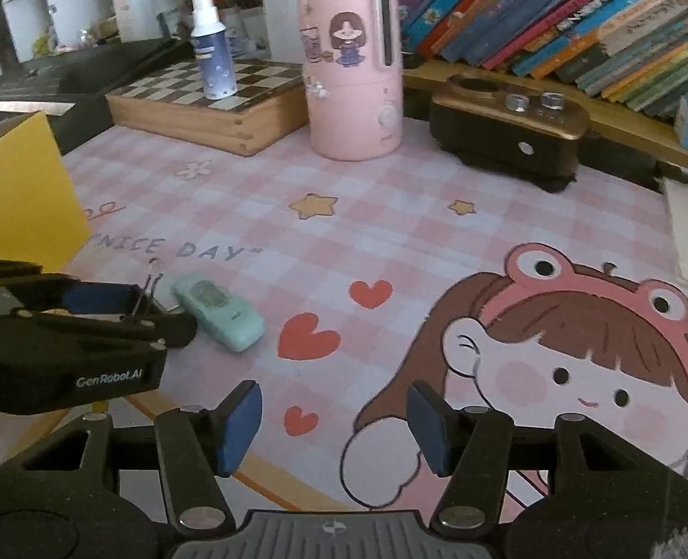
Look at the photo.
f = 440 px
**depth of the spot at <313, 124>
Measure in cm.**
37.1 cm

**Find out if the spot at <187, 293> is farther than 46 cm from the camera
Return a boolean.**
false

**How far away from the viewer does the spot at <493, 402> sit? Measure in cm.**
19.8 cm

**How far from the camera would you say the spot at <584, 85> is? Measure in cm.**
38.7 cm

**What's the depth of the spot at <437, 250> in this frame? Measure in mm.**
280 mm

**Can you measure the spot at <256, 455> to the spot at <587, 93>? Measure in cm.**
45.5 cm

